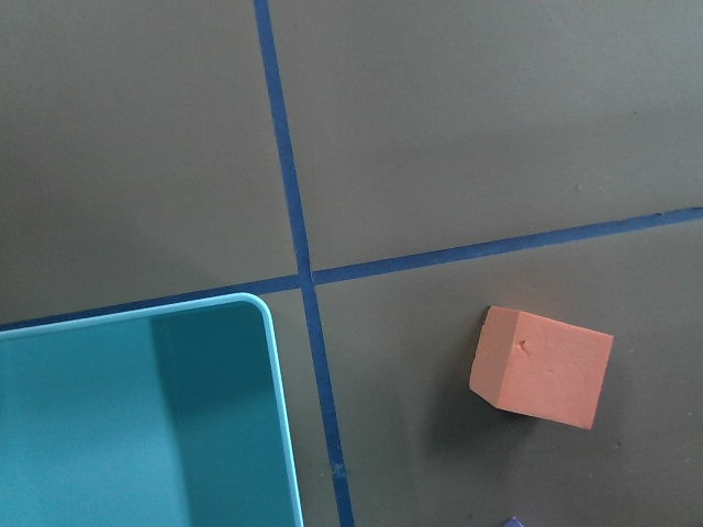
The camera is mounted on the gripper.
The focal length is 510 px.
Would the orange cube make it through a 100 mm-wide passage? True or false?

true

the depth at the tape crossing in millimeters?

358 mm

Estimate the camera's range to the orange cube. I need it in millimeters.

312 mm

